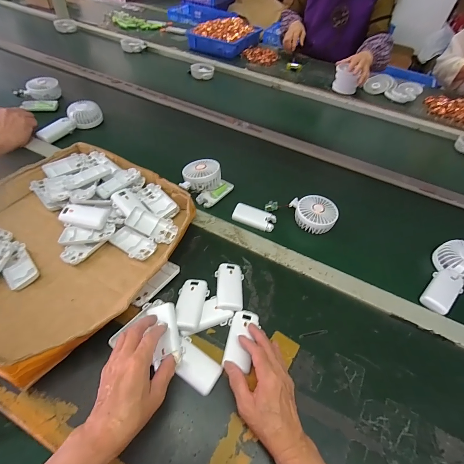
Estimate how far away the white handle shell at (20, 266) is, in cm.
47.2
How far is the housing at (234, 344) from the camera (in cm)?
42.3
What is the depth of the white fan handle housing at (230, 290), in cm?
48.6
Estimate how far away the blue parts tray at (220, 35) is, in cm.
123.6
